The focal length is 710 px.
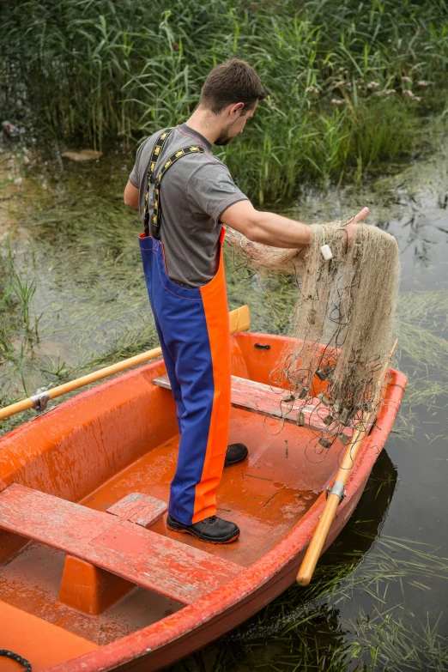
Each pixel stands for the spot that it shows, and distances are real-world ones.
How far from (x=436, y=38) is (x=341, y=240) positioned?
22.4 ft

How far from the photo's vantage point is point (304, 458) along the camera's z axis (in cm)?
358

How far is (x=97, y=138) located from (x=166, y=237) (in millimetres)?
6025

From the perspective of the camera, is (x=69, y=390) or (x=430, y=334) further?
(x=430, y=334)

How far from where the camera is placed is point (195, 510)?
9.49 feet

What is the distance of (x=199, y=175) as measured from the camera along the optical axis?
93.6 inches

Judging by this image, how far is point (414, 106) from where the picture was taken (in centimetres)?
819

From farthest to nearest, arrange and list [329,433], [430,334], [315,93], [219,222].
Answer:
1. [315,93]
2. [430,334]
3. [329,433]
4. [219,222]

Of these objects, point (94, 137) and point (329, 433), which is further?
point (94, 137)

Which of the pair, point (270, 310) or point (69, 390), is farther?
point (270, 310)

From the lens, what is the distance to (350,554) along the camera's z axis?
10.6ft

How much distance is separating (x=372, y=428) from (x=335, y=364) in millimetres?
513

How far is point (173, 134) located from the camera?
8.41 feet

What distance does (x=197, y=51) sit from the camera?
6.78 m

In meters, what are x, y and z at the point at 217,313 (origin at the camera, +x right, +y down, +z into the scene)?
(-0.02, -0.08, 2.60)

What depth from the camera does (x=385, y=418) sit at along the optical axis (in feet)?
10.6

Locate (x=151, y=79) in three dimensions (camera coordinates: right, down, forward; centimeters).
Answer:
(-73, -258, 716)

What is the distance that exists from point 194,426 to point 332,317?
671 mm

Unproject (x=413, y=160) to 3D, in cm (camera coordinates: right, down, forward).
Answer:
(199, -185, 750)

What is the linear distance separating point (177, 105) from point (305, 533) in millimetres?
4680

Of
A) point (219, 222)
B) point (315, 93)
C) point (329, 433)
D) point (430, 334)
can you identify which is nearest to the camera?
point (219, 222)

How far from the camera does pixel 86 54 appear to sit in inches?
289

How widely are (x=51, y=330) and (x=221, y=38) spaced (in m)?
3.72
